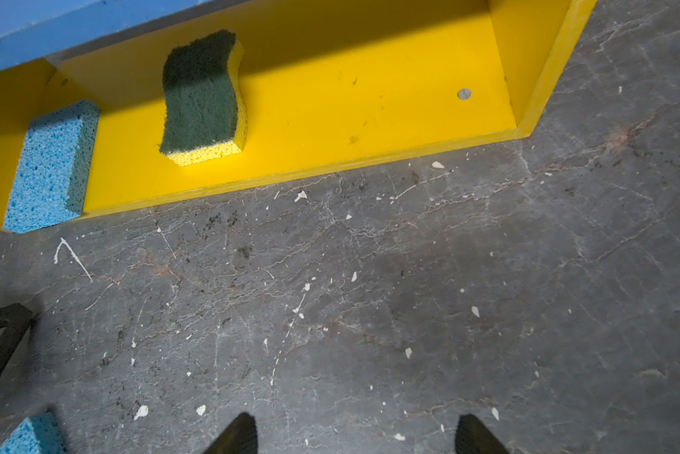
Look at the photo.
**Question:** distance left right from fingers to the scourer @ (206,113)?
[A] 0.121 metres to the left [B] 0.121 metres to the right
**Answer:** [A]

**Question:** Compute the x-y correction (tool frame, no approach) needed to point the gripper at the blue sponge @ (51,177).
[A] 0.290 metres to the right, then 0.025 metres up [B] 0.290 metres to the right, then 0.025 metres down [C] 0.290 metres to the left, then 0.025 metres up [D] 0.290 metres to the left, then 0.025 metres down
**Answer:** [C]

**Question:** How far does the hand have to reach forward to get level with the scourer @ (206,113)?
[A] 0.099 metres [B] 0.210 metres [C] 0.446 metres
**Answer:** [B]

